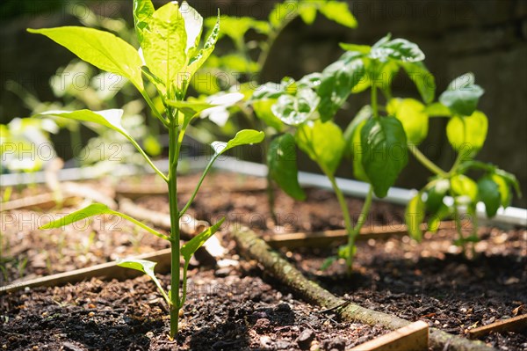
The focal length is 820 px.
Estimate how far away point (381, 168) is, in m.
0.80
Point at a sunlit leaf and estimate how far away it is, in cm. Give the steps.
Location: (285, 165)
Endpoints: (277, 136), (294, 198)
Size in the image = sqrt((294 - 277)^2 + (198 - 136)^2) = 64 px
Real size ≈ 6.6 cm
Distance from the camera = focal length * real size / size in the image = 820 * 6.6 / 64 = 84.6 cm
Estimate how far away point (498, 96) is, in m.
1.29
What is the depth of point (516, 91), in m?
1.26
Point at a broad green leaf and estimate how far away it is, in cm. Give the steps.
Location: (97, 212)
Endpoints: (39, 227), (169, 237)
Size in the image = sqrt((169 - 39)^2 + (237 - 227)^2) = 130 px
Real size ≈ 11.1 cm
Distance from the camera = focal length * real size / size in the image = 820 * 11.1 / 130 = 70.0 cm
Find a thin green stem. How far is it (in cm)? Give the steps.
Location: (174, 225)
Endpoints: (170, 111), (174, 336)
Size in the image = sqrt((174 - 170)^2 + (336 - 111)^2) = 225 px
Real size ≈ 20.2 cm
Distance from the camera = focal length * real size / size in the image = 820 * 20.2 / 225 = 73.6 cm
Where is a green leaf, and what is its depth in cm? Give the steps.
Location: (99, 50)
Endpoints: (27, 29), (140, 70)
Size in the image = sqrt((140 - 27)^2 + (70 - 29)^2) = 120 px
Real size ≈ 10.3 cm
Distance from the camera = focal length * real size / size in the image = 820 * 10.3 / 120 = 70.4 cm
